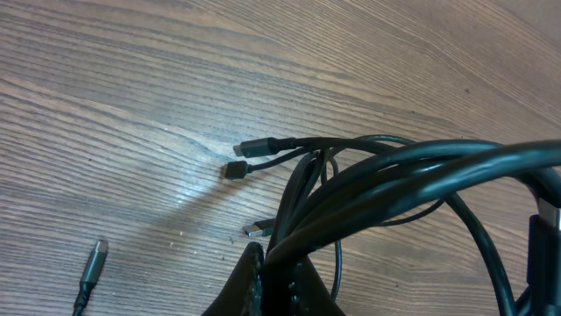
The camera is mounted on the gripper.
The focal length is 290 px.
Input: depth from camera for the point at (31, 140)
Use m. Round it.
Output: Depth: 0.20 metres.
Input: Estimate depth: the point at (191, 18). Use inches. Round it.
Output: It's about 10 inches away.
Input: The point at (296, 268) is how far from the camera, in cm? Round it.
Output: The depth is 8 centimetres.
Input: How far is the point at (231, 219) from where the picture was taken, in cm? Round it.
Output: Depth: 25 centimetres.
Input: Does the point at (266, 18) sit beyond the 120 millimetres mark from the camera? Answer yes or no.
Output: yes
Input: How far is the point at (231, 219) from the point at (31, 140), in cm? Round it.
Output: Looks like 16 centimetres.
